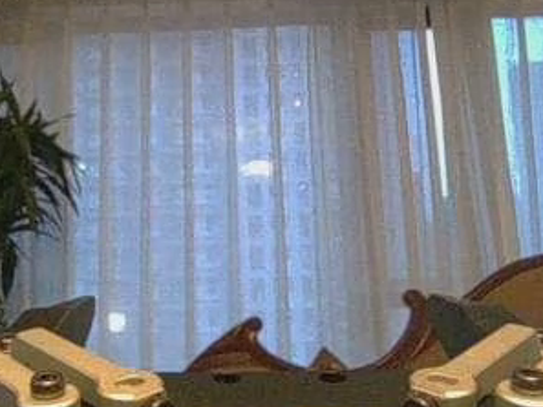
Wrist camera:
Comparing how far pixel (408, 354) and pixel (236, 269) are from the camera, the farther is pixel (236, 269).
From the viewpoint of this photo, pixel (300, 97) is 3.2 metres away.
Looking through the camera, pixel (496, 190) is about 3.2 metres away.
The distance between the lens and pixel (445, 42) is 3.3 metres.
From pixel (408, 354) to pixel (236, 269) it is 0.9 metres.
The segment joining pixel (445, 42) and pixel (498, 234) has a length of 0.9 metres.
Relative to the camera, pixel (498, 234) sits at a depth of 3.2 metres.
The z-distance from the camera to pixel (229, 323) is 3.1 metres.
